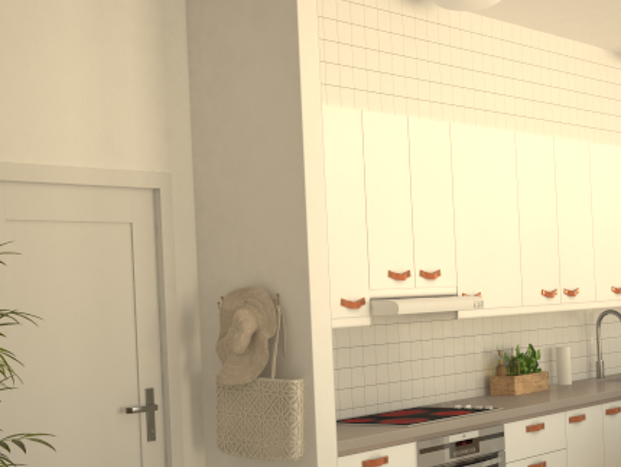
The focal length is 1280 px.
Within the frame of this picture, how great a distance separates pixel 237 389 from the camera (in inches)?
201

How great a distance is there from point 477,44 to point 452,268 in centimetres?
117

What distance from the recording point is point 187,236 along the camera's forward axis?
5320 millimetres

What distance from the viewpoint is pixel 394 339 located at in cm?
633

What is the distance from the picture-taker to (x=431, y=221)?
606cm

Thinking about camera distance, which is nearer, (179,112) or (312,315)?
(312,315)

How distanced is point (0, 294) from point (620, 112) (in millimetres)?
4300

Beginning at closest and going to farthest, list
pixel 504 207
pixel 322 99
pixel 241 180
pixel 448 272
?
pixel 241 180, pixel 322 99, pixel 448 272, pixel 504 207

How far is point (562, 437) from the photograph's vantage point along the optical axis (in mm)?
6428

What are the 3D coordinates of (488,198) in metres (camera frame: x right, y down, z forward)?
(0.90, -0.18, 6.45)

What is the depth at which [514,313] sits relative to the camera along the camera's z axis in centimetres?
658

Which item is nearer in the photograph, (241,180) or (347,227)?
(241,180)

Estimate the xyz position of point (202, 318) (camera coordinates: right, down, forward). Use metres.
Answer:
(-0.44, 0.35, 5.33)

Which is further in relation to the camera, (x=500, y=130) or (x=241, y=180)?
(x=500, y=130)

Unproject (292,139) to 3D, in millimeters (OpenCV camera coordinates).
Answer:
(-67, -363, 5013)

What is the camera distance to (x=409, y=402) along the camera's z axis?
6.39 metres

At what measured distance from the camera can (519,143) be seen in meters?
6.71

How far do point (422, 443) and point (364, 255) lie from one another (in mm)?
862

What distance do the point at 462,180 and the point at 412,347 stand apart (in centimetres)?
89

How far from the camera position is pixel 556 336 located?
24.7 ft

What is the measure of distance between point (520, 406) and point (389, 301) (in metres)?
1.00

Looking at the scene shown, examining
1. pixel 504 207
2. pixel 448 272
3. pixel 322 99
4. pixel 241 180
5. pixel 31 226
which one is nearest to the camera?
pixel 31 226

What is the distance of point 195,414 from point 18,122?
1.39m
